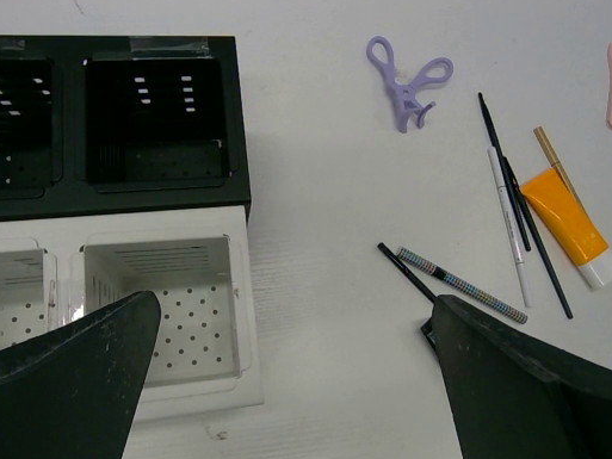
In camera coordinates, the spot at pixel column 551, row 428 has a depth of 3.0 inches.
The depth at the spot at pixel column 400, row 49 is 17.9 inches.
The depth of the spot at pixel column 166, row 277 is 12.7 inches.
The spot at pixel column 38, row 330 has a depth from the camera of 12.5 inches.
The distance from the camera to the spot at pixel column 276, row 39 is 17.1 inches.
The camera sees the spot at pixel column 294, row 333 at a depth of 14.5 inches.
